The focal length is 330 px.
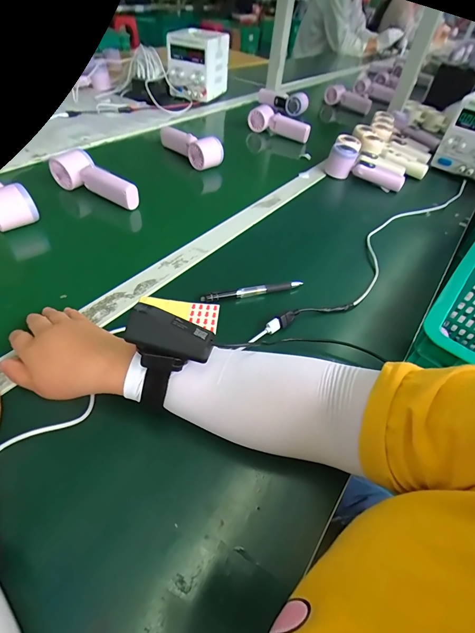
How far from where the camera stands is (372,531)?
20.4 cm

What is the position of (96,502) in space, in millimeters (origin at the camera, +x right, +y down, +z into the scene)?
(-122, 161, 281)

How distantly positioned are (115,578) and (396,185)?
29.77 inches

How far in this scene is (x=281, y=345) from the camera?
1.266 feet

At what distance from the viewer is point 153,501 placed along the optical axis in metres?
0.294

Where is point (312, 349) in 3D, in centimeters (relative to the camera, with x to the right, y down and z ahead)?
(8.8, 3.9, 38.2)

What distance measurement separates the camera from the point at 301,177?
2.247 ft

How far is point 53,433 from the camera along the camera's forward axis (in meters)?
0.289

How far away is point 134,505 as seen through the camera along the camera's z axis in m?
0.290

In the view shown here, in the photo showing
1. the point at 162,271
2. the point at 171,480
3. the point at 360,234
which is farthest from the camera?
the point at 360,234

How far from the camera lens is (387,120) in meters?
0.871

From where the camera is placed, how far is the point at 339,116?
120.2cm

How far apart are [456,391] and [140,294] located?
1.125 feet

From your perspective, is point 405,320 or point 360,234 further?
point 360,234

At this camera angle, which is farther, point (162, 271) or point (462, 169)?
point (462, 169)

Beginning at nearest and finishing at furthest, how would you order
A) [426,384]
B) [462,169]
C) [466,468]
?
1. [466,468]
2. [426,384]
3. [462,169]

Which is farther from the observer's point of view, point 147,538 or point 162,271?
point 162,271

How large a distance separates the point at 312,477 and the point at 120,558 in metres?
0.179

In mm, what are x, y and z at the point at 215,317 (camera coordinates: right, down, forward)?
(-27, 2, 398)

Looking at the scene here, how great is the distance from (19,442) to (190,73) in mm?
1089

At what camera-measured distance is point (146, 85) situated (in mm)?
920

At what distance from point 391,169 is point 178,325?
2.181 ft

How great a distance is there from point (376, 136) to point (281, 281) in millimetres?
449
